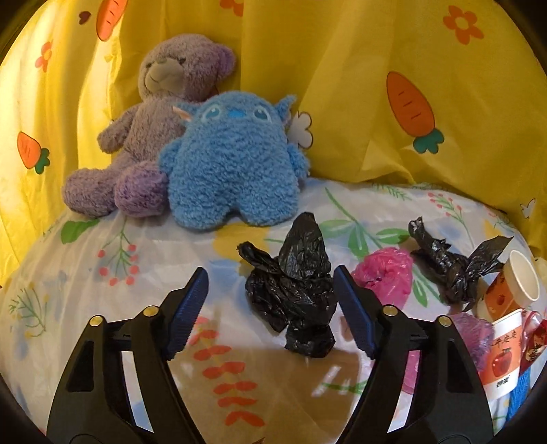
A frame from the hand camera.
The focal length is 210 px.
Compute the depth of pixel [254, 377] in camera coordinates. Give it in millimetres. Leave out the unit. 123
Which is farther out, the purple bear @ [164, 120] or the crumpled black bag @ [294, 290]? purple bear
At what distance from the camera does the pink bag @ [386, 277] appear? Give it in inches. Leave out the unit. 5.7
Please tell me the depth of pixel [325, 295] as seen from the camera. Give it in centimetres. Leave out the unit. 14.5
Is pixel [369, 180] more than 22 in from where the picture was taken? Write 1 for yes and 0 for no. 0
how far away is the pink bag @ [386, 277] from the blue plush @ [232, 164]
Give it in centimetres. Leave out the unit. 19.2
